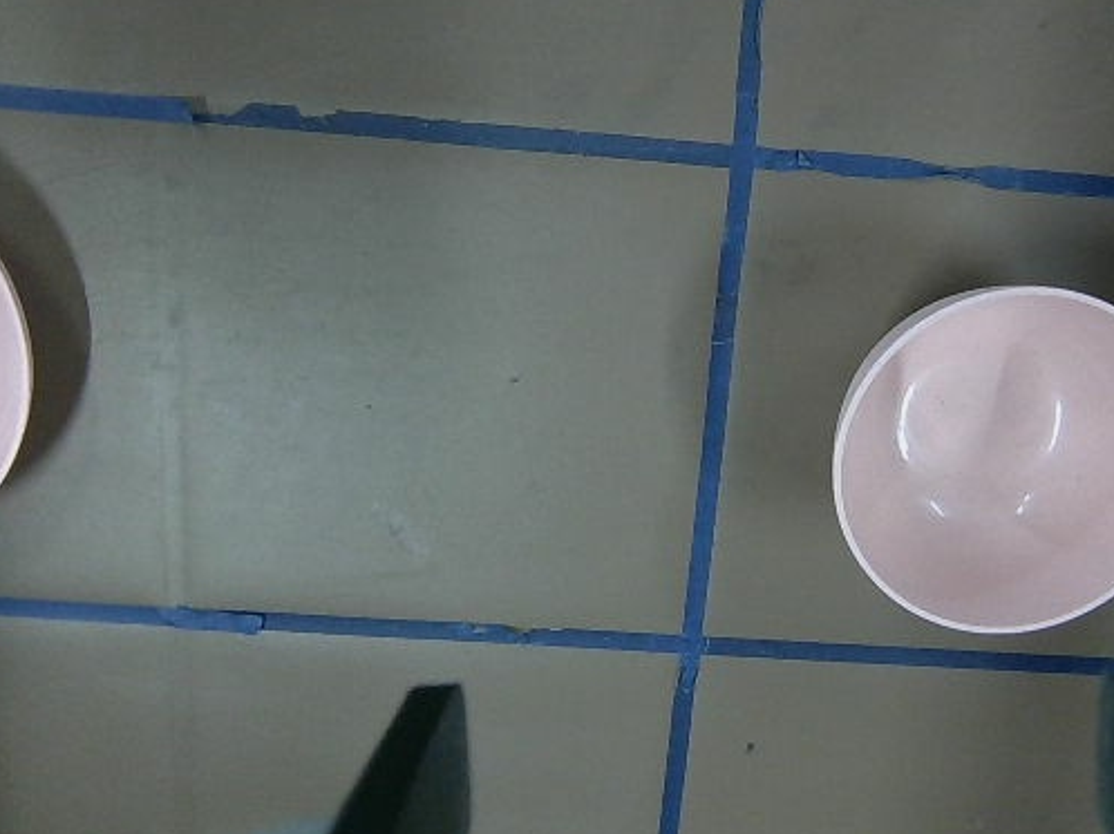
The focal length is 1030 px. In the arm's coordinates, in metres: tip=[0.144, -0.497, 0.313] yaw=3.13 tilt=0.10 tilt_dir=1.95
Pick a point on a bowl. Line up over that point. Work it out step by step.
Bowl: at (1014, 455)
Spot straight below the gripper: (699, 328)
Error right in the image ≈ 0.147 m
Error up in the image ≈ -0.063 m
Image right, in the arm's axes = (cos(yaw), sin(yaw)) = (cos(3.13), sin(3.13)) = (-1.000, 0.012)
Image up, in the arm's axes = (-sin(yaw), cos(yaw)) = (-0.012, -1.000)
Move = error right × image right + error up × image up = 0.147 × (-1.000, 0.012) + (-0.063) × (-0.012, -1.000) = (-0.146, 0.065) m
Goal = tip + move = (0.144, -0.497) + (-0.146, 0.065) = (-0.002, -0.432) m
Distance to move = √((-0.146)² + 0.065²) = 0.160 m
Already lined up (within 0.02 m)? 0.160 ≥ 0.02, so no
